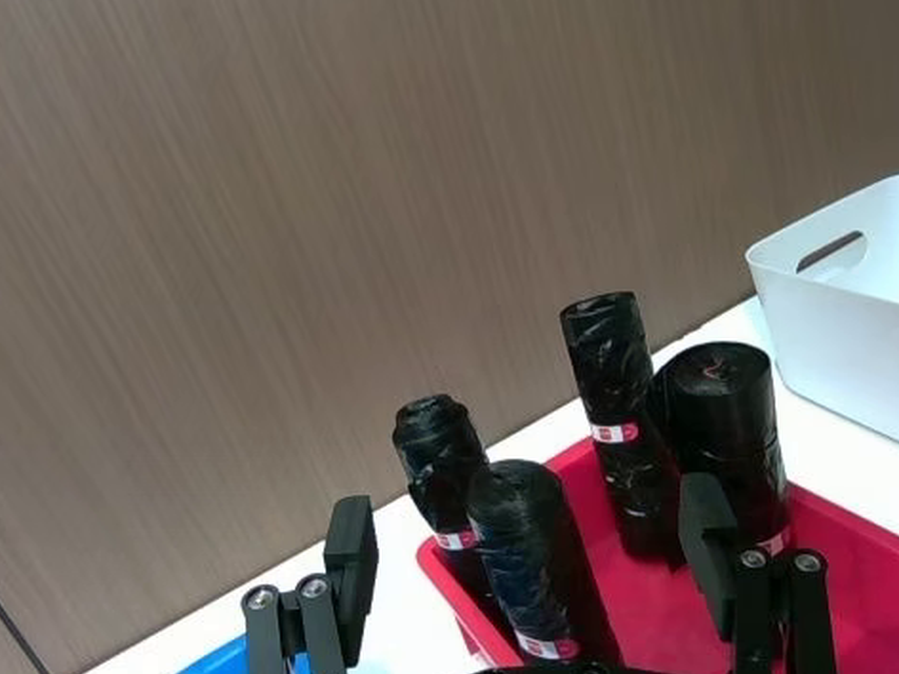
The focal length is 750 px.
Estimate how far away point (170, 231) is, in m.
0.50
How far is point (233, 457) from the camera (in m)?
0.54
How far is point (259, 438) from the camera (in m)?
0.55
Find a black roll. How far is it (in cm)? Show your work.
Position in the image: (538, 568)
Edges: (492, 584), (583, 554)
Size in the image = √((583 - 492)² + (584 - 554)²) = 96 px
Physical size ≈ 3.9 cm
Depth = focal length · physical size / size in the image = 750 · 3.9 / 96 = 30.5 cm
